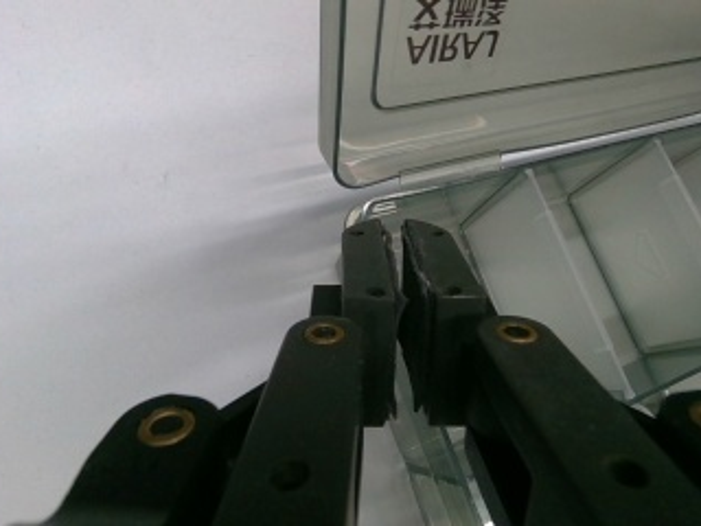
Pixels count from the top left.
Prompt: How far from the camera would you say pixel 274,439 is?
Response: 5.5 centimetres.

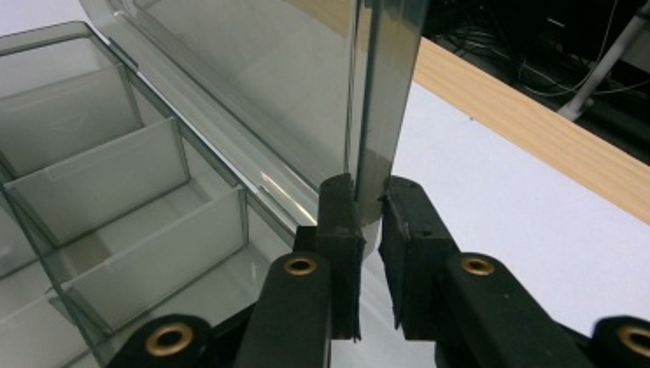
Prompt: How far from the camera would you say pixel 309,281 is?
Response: 6.5 centimetres.

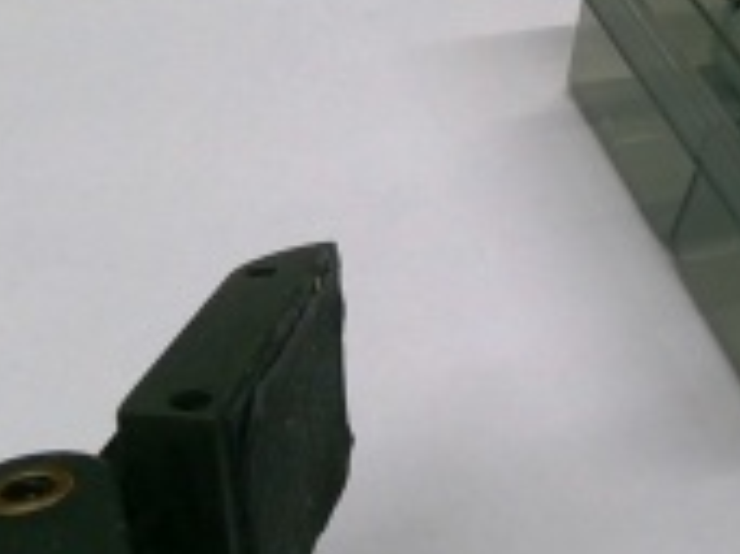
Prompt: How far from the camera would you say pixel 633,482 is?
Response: 17.5 centimetres.

